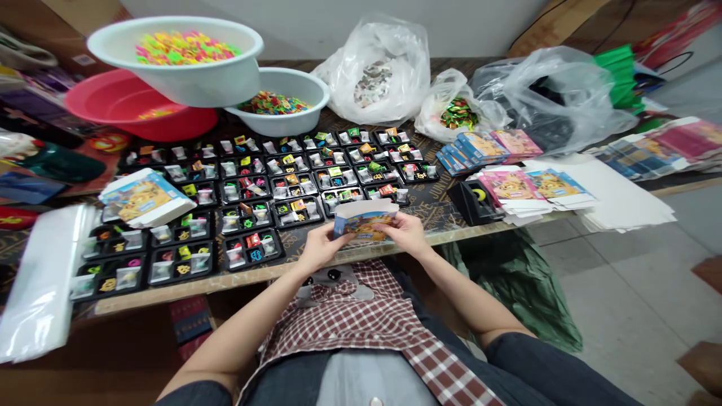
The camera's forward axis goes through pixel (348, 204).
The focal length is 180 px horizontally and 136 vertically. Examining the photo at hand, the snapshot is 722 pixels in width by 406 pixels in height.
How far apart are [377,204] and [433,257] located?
6.18 inches

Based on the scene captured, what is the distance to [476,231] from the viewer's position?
452mm

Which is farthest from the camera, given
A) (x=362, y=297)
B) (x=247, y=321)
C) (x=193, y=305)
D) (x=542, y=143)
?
(x=193, y=305)

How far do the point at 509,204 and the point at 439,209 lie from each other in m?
0.16

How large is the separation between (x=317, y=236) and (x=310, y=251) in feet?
0.11

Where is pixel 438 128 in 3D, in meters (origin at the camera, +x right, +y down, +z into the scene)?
(0.291, -0.328, 0.569)

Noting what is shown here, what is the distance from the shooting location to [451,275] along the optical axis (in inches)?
11.61

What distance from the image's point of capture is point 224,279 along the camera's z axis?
0.35 m

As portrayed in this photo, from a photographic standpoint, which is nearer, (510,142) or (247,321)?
(247,321)

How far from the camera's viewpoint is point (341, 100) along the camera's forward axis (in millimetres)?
527

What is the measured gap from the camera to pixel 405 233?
304 mm

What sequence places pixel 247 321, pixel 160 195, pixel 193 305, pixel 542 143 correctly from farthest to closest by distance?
pixel 193 305 → pixel 542 143 → pixel 160 195 → pixel 247 321

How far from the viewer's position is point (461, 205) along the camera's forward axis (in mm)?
493

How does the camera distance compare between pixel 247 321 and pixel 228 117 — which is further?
pixel 228 117

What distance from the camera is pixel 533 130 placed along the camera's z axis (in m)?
0.57

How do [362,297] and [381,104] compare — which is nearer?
[362,297]

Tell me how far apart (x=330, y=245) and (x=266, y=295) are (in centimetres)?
13.8

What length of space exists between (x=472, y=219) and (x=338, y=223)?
393 mm

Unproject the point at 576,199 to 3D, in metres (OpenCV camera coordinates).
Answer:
(0.631, -0.017, 0.485)

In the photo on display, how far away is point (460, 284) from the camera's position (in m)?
0.29

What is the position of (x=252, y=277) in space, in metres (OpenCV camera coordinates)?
(-0.197, 0.197, 0.359)

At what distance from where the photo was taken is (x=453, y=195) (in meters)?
0.51

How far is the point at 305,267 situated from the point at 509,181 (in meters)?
0.59
